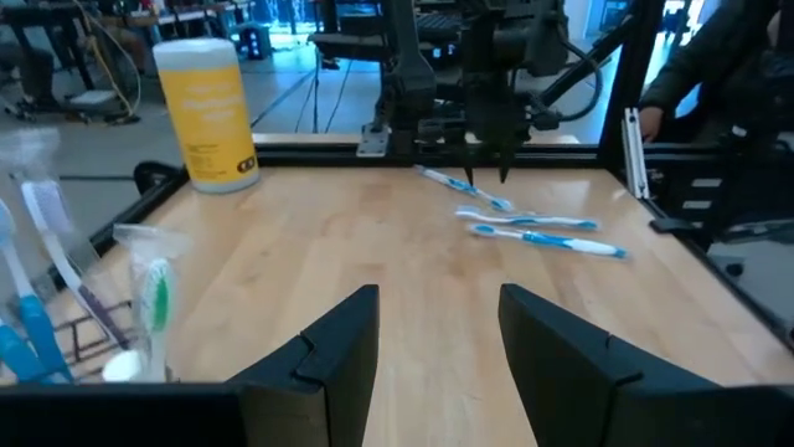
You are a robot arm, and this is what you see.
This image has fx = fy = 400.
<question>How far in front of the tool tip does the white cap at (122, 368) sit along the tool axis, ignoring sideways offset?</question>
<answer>About 8.4 centimetres, forward only.</answer>
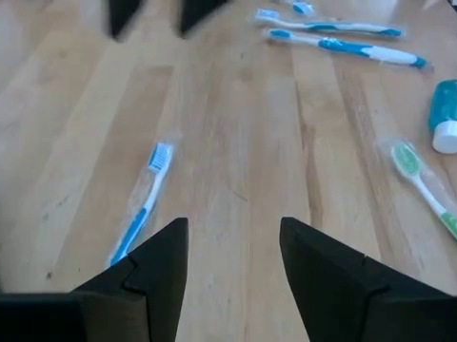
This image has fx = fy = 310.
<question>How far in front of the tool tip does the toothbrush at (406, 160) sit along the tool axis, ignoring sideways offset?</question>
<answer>About 14.5 centimetres, forward only.</answer>
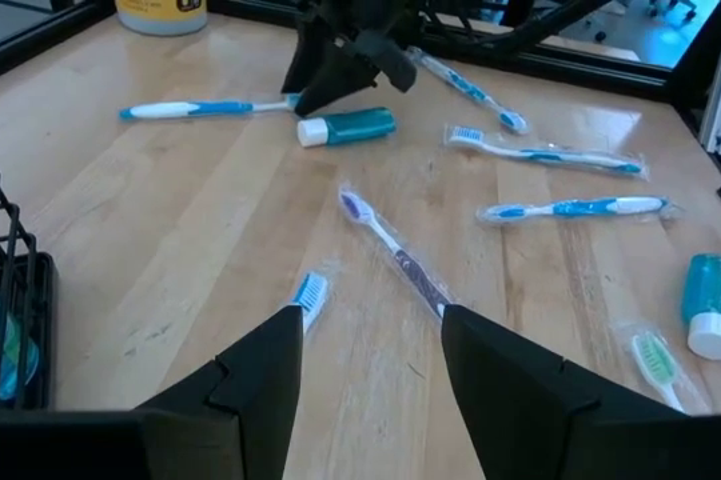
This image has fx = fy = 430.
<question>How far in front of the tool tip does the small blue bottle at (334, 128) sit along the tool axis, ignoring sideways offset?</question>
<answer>About 30.3 centimetres, forward only.</answer>
